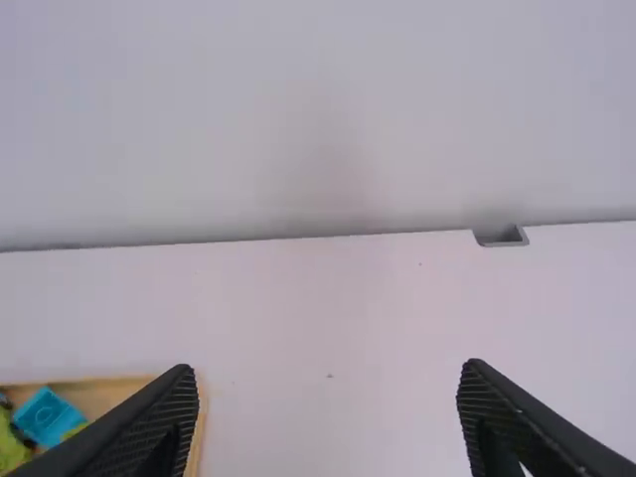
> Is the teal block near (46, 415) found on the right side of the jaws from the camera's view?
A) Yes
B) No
B
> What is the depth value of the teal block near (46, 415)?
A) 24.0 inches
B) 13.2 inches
B
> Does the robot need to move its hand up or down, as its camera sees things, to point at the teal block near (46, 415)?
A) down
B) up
A
